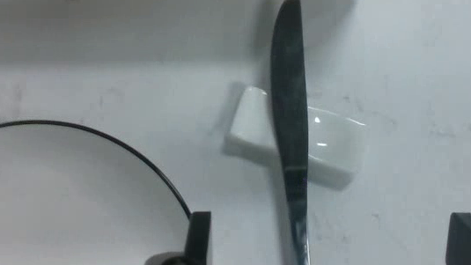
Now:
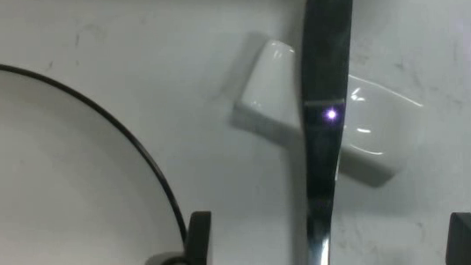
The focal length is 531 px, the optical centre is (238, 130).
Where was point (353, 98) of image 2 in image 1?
[312, 123]
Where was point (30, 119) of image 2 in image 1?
[68, 163]
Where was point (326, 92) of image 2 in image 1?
[292, 120]
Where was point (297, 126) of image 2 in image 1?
[274, 148]
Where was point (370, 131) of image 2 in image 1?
[327, 145]
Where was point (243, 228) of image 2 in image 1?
[240, 232]
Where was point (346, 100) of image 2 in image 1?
[308, 126]
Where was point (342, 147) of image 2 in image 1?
[309, 161]
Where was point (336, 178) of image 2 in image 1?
[308, 185]
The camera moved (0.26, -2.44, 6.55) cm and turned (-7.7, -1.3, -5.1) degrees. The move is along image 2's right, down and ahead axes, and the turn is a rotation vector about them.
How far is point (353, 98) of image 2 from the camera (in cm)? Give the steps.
In image 1: (312, 123)
Lens distortion: small
With the camera's turn undone = (312, 123) rotated by (7.7, 1.3, 5.1) degrees = (329, 58)
Disparity in y = 58 - 98 = -40 px
Pixels from centre = 58 - 130 = -72 px
Depth = (focal length · move down - pixels from centre · move ahead) / disparity = (531 · (-2.44) - (-72) · 6.55) / (-40) = (-1295.64 - (-471.6)) / (-40) = -824.04 / (-40) = 20.6 cm
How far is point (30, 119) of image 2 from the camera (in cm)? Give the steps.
In image 1: (68, 163)
Lens distortion: small
With the camera's turn undone = (68, 163) rotated by (7.7, 1.3, 5.1) degrees = (82, 77)
Disparity in x = 82 - 30 = 52 px
Pixels from centre = 82 - 238 = -156 px
Depth = (focal length · move right - pixels from centre · move ahead) / disparity = (531 · 0.26 - (-156) · 6.55) / 52 = (138.06 - (-1021.8)) / 52 = 1159.86 / 52 = 22.3 cm
